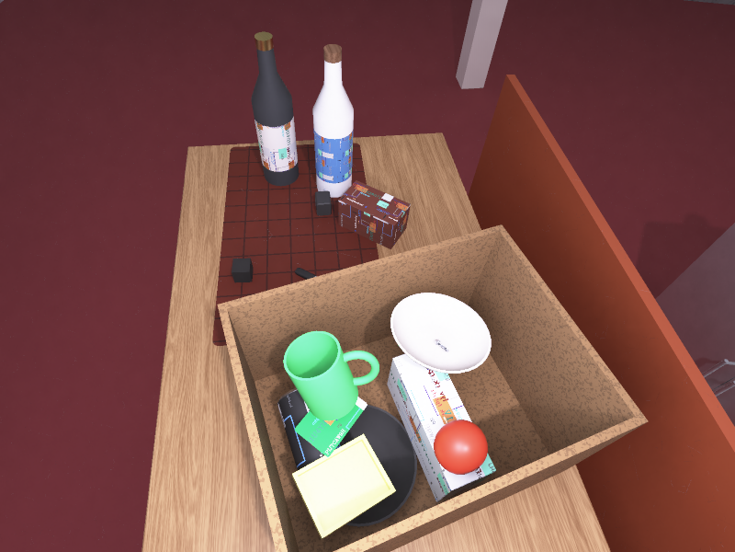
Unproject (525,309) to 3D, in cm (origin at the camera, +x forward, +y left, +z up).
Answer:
(62.9, -22.0, -4.7)

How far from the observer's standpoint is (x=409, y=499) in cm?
62.5

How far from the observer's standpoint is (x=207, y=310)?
2.586 ft

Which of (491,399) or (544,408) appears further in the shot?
(491,399)

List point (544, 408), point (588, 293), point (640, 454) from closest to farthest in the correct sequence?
point (544, 408), point (640, 454), point (588, 293)

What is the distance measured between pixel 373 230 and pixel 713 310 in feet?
3.490

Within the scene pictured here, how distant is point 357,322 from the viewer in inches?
27.17

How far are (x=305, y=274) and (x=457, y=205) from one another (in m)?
0.371

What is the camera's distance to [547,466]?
1.479ft

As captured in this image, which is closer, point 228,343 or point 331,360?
point 228,343

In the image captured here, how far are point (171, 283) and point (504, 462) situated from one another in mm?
1456

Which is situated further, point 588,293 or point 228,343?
point 588,293

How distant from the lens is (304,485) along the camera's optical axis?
1.731ft

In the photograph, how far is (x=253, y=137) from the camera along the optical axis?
2273 millimetres

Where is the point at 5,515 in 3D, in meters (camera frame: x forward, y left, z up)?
(1.255, 1.006, -0.666)

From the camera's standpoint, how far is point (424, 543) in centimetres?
59.8

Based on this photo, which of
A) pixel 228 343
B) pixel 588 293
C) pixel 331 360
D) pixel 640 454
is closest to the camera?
pixel 228 343

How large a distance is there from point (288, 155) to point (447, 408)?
60.8 cm

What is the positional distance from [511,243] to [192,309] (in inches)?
21.29

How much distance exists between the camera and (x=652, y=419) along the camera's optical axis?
2.229 feet

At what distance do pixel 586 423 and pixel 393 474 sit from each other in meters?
0.265

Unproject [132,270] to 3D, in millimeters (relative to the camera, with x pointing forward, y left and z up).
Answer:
(1759, 916, 20)

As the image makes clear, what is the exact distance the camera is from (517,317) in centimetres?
65.2
